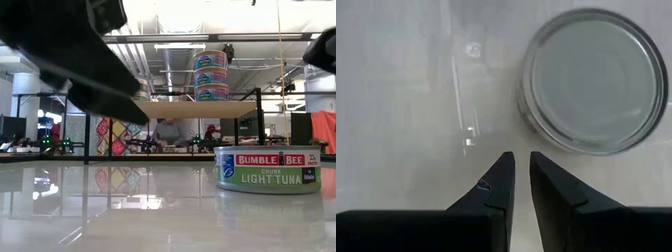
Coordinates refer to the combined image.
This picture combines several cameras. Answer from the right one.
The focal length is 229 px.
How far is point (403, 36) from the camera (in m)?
0.158
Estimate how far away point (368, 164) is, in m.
0.146
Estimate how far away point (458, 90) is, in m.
0.155
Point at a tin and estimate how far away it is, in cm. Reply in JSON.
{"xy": [594, 77], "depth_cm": 11.8}
